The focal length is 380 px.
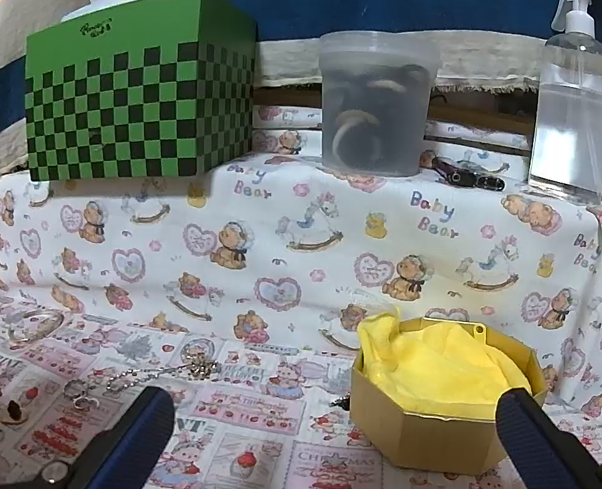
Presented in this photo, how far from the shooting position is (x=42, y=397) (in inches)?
8.62

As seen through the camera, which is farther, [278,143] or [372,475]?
[278,143]

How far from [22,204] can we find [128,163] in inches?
6.59

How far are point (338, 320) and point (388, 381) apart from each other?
92mm

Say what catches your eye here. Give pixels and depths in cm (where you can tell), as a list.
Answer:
- silvery bead chain [166, 374]
- small metal ring [82, 393]
- dark-centred ring [17, 411]
- gold octagonal box [433, 432]: 16.8 cm
- printed cloth [327, 488]: 17.3 cm
- clear round bangle [35, 325]

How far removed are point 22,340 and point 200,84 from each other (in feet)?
0.918

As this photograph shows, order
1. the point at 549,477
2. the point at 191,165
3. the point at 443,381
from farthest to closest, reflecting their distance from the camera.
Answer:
the point at 191,165, the point at 443,381, the point at 549,477

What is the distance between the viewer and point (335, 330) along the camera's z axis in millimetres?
294

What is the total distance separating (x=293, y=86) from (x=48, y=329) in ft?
1.096

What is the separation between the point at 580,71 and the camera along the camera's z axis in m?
0.228

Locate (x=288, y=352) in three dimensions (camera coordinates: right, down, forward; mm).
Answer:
(-11, 86, 297)

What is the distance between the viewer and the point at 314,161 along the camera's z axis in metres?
0.301

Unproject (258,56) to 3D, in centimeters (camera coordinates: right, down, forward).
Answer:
(-4.4, -18.3, 33.7)

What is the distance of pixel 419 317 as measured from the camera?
279 mm

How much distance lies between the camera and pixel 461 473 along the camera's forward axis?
0.555 feet

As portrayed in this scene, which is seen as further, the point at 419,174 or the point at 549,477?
the point at 419,174

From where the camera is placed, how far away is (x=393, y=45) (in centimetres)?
23.4

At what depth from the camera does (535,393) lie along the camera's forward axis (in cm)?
18.4
